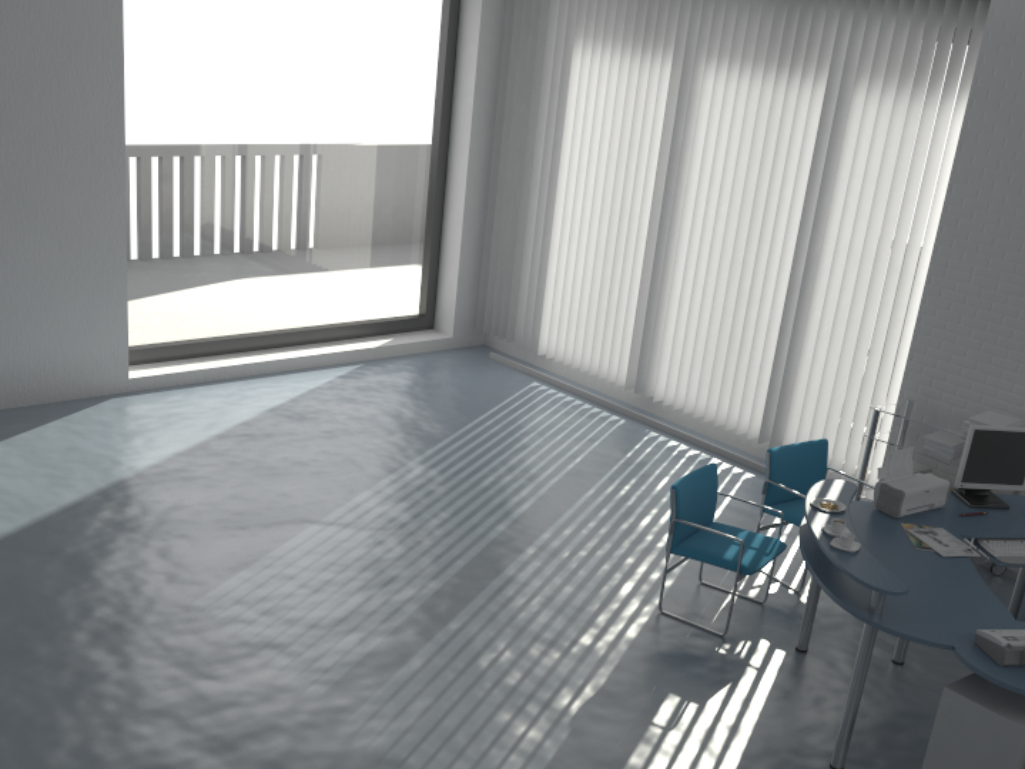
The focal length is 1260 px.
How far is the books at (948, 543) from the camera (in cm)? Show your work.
Edge pixels: (905, 525), (975, 557)
Physical span ≈ 35.9 cm
Span in pixels = √((975 - 905)² + (557 - 525)²) = 77 px
Depth = focal length × physical span / span in pixels = 1260 × 35.9 / 77 = 587.5 cm
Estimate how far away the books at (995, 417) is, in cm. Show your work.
Edge pixels: (971, 416), (1022, 423)
Physical span ≈ 29.2 cm
Span in pixels = √((1022 - 971)² + (423 - 416)²) = 51 px
Depth = focal length × physical span / span in pixels = 1260 × 29.2 / 51 = 721.4 cm
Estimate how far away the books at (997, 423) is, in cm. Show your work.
Edge pixels: (967, 422), (1021, 424)
Physical span ≈ 30.8 cm
Span in pixels = √((1021 - 967)² + (424 - 422)²) = 54 px
Depth = focal length × physical span / span in pixels = 1260 × 30.8 / 54 = 718.7 cm
